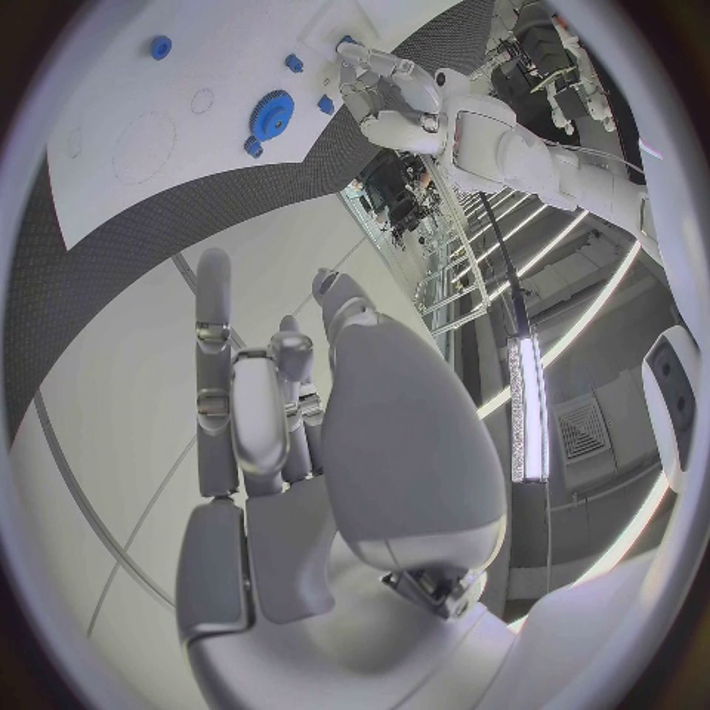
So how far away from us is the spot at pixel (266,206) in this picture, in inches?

16.0 in

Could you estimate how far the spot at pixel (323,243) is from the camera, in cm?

130.9 cm

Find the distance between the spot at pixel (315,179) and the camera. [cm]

46.2 cm

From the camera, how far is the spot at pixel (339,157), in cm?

42.9 cm

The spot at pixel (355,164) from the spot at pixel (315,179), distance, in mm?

183 mm

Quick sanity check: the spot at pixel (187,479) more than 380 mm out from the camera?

yes

